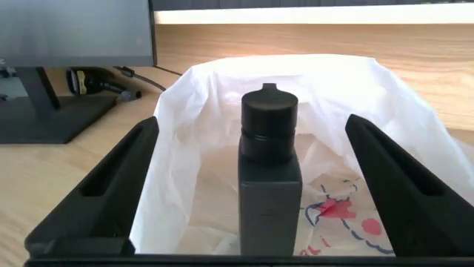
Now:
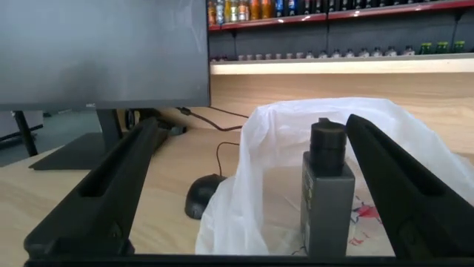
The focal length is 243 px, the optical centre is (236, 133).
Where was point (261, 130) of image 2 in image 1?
[196, 99]
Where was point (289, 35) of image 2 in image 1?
out of view
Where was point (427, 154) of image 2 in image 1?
[417, 138]
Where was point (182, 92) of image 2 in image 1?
[119, 47]
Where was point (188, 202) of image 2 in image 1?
hidden
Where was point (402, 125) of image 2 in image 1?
[389, 97]
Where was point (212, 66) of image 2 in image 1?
[156, 13]
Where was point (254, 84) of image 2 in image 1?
[216, 40]
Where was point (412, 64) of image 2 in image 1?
[410, 12]
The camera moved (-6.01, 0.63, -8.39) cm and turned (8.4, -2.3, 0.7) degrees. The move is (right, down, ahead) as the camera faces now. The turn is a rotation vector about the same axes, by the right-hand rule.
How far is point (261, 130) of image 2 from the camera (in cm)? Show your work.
Same point in image 1: (196, 99)
Lens distortion: small
With the camera's turn undone = (196, 99) rotated by (-8.4, 2.3, -0.7) degrees = (206, 135)
Disparity in x = 206 - 261 = -55 px
Pixels from centre = 206 - 236 = -30 px
Depth = (focal length × move right - pixels from centre × move ahead) / disparity = (243 × (-6.01) - (-30) × (-8.39)) / (-55) = (-1460.43 - 251.7) / (-55) = -1712.13 / (-55) = 31.1 cm
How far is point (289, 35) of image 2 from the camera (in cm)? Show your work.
Same point in image 1: out of view, so can't triangulate
Depth ≈ 167.9 cm
